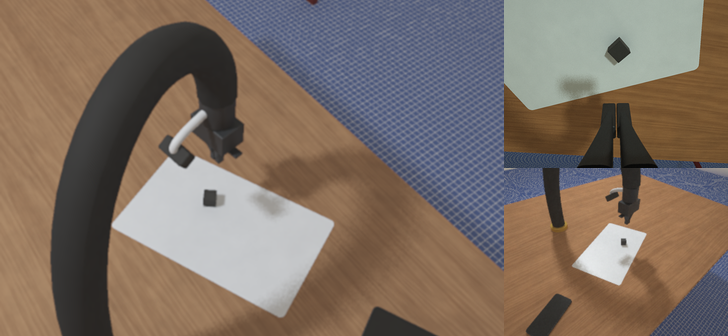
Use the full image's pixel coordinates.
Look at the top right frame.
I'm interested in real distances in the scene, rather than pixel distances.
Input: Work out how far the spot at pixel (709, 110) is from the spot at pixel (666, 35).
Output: approx 222 millimeters
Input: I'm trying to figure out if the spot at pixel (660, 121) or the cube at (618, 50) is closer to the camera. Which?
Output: The cube at (618, 50) is closer to the camera.
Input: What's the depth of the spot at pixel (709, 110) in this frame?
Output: Close to 299 millimeters.
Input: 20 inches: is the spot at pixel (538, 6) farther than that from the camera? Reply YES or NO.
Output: NO
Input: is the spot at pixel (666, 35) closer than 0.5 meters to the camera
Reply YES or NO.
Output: YES
